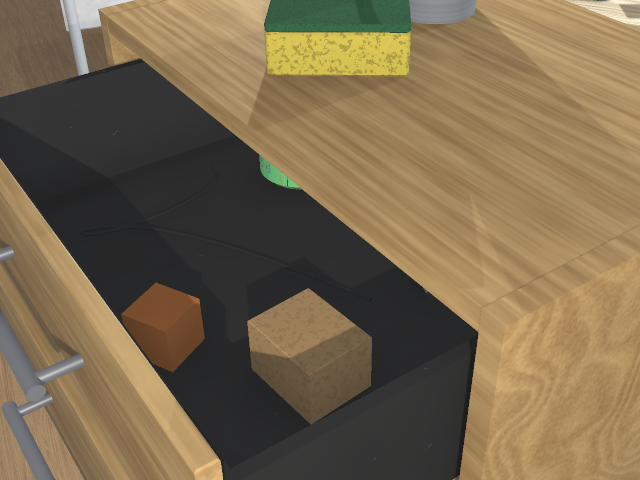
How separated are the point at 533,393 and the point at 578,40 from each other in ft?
1.031

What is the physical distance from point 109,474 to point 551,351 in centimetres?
28.3

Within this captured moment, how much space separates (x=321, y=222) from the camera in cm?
67.5

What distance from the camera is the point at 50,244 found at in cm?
45.7

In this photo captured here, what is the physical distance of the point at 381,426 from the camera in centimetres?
40.2

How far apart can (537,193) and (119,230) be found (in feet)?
1.162

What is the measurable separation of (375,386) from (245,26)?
305mm

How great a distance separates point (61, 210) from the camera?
0.696m

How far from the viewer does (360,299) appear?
0.598m

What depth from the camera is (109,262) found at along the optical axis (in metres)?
0.638

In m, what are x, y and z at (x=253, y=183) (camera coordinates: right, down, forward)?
(-0.058, -0.049, 0.724)

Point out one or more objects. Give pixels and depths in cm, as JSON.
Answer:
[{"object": "box", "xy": [310, 354], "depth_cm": 49.2}]

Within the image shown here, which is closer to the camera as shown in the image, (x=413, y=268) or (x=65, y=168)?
(x=413, y=268)

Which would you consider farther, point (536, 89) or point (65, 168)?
point (65, 168)

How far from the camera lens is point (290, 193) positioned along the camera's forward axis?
27.97 inches

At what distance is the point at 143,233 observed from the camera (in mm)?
668

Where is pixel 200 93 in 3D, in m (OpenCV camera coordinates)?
(-0.083, -0.101, 0.571)

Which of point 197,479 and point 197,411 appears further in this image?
point 197,411
